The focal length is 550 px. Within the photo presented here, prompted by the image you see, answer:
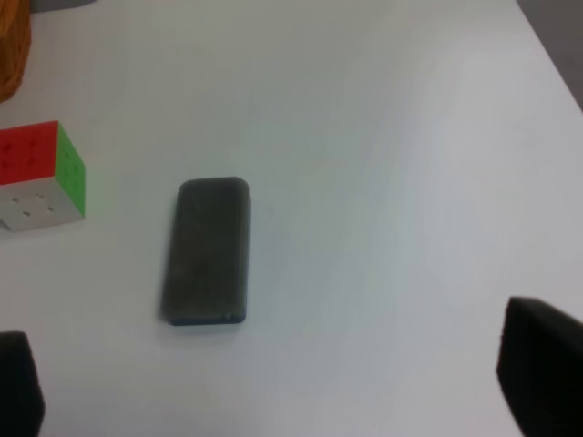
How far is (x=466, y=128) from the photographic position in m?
0.403

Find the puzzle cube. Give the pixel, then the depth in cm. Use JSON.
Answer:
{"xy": [41, 174], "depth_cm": 33.1}

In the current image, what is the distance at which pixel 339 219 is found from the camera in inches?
14.08

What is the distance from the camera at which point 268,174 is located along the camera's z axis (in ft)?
1.260

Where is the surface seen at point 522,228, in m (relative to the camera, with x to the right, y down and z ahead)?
(0.144, 0.008, 0.348)

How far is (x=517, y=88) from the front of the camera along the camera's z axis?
42.6cm

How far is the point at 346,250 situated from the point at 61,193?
0.180 metres

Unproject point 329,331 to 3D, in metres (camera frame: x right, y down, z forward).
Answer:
(0.022, 0.065, 0.311)

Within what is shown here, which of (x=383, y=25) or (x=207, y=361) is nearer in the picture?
(x=207, y=361)

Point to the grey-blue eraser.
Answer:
(208, 250)

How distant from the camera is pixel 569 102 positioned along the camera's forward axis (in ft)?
1.355

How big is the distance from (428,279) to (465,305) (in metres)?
0.025

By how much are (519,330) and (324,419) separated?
19.5 cm

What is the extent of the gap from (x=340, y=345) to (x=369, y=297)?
0.035m

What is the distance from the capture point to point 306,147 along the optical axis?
0.399m

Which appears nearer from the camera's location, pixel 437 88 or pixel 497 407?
pixel 497 407

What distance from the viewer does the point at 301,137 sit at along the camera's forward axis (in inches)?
15.96

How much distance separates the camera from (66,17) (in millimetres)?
503
